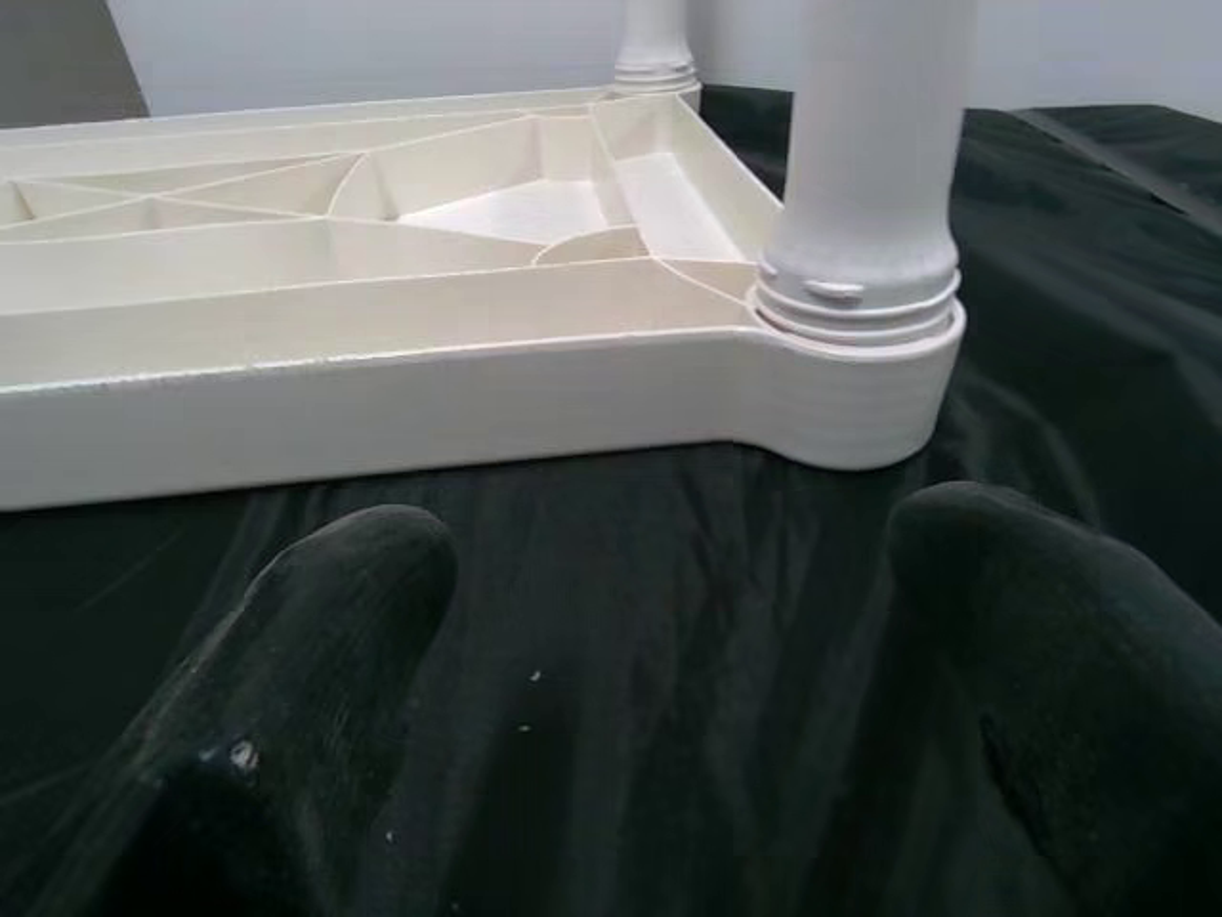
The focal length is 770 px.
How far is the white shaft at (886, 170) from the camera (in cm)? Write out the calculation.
Real size ≈ 3.5 cm
Endpoints: (790, 164), (952, 175)
Size in pixels = √((952 - 790)² + (175 - 164)²) = 162 px
Depth = focal length × real size / size in pixels = 770 × 3.5 / 162 = 16.6 cm
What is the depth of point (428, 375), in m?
0.186
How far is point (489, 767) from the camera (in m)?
0.136
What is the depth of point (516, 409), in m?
0.195
